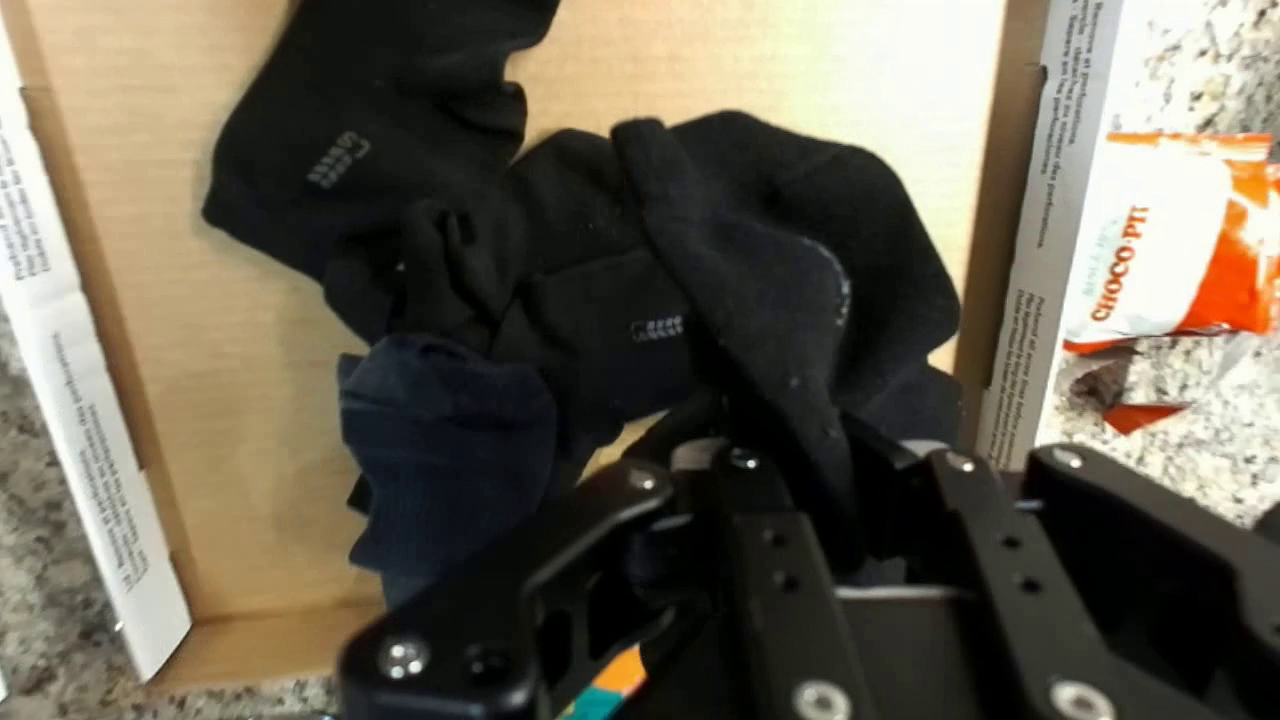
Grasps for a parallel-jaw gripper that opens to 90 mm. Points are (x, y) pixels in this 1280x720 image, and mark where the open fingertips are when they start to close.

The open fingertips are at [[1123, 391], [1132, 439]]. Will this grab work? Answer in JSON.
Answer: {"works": true}

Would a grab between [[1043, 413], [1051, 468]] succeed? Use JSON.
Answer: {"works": false, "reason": "misses"}

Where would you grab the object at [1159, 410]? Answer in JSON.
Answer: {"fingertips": [[1145, 379], [1150, 428]]}

